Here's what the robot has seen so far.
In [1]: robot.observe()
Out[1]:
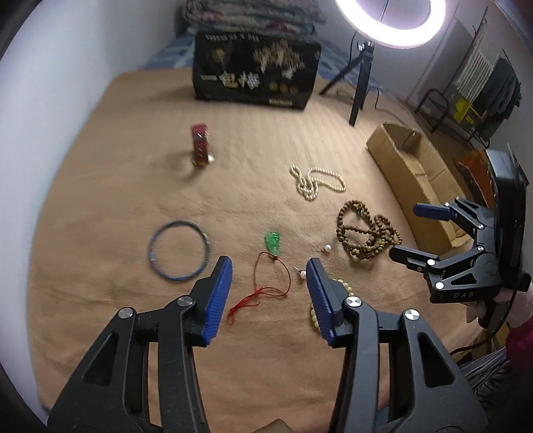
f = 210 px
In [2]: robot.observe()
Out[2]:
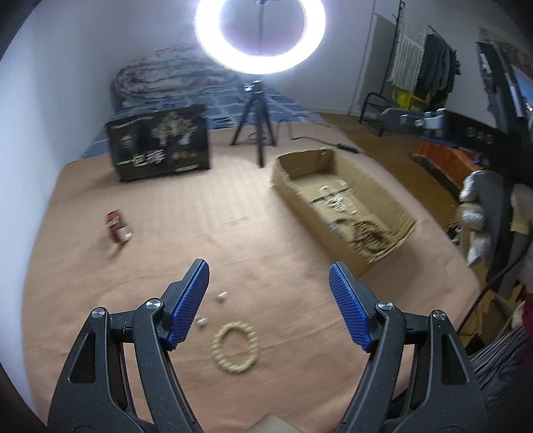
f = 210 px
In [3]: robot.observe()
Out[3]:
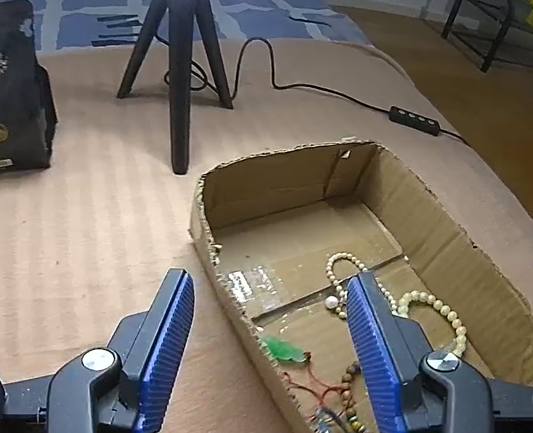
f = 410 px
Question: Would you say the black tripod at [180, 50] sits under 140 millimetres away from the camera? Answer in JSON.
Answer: {"estimate": false}

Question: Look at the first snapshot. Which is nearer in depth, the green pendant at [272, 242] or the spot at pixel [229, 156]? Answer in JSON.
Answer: {"estimate": "green pendant at [272, 242]"}

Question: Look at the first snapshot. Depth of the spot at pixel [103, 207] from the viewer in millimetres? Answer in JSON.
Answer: {"estimate_mm": 209}

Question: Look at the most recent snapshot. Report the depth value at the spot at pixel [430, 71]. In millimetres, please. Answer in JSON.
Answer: {"estimate_mm": 1463}

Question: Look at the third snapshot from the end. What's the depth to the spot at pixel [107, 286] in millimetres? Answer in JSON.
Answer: {"estimate_mm": 167}

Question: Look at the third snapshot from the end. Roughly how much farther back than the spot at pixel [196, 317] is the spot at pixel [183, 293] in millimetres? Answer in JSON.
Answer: {"estimate_mm": 115}

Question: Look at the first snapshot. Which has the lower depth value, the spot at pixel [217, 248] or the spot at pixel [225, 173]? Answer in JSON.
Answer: {"estimate": "spot at pixel [217, 248]"}

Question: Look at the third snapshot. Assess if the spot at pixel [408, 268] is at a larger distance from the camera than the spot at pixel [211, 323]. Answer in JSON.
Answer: {"estimate": true}

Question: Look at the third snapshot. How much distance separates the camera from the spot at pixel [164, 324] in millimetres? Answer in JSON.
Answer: {"estimate_mm": 97}

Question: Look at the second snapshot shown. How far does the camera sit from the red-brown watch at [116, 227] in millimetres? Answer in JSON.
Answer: {"estimate_mm": 260}

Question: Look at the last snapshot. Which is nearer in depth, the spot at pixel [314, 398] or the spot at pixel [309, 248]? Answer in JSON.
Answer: {"estimate": "spot at pixel [314, 398]"}

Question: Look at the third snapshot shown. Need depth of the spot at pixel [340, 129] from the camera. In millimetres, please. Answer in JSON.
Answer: {"estimate_mm": 454}

